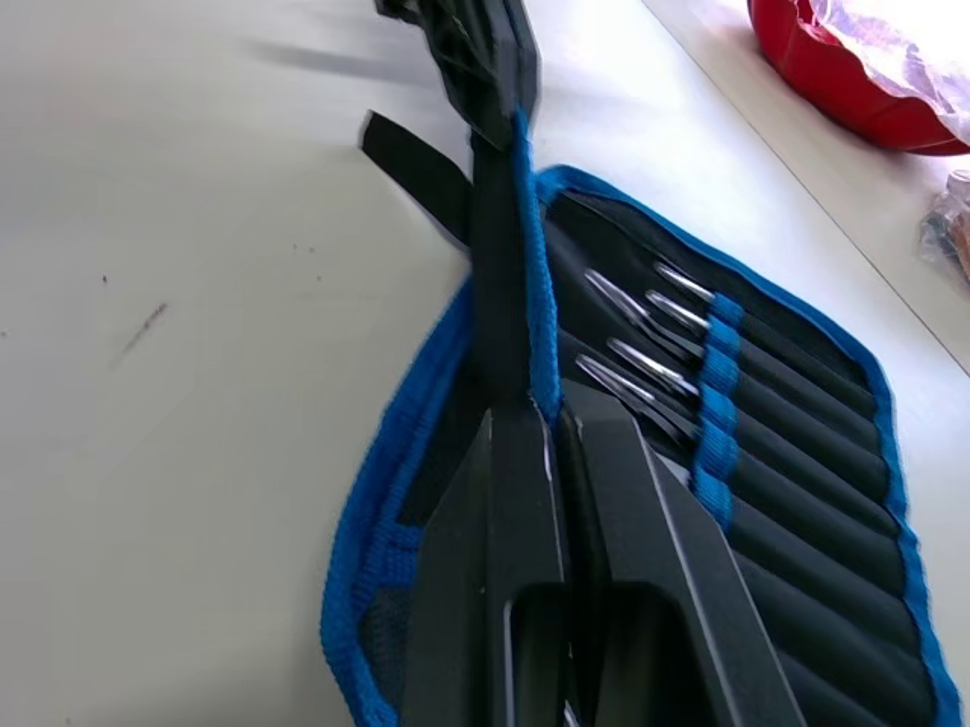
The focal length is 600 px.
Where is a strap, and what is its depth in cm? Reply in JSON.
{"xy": [419, 168], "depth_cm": 19.7}
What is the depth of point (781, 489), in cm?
17.9
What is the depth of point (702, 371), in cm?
19.5
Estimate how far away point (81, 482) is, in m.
0.113
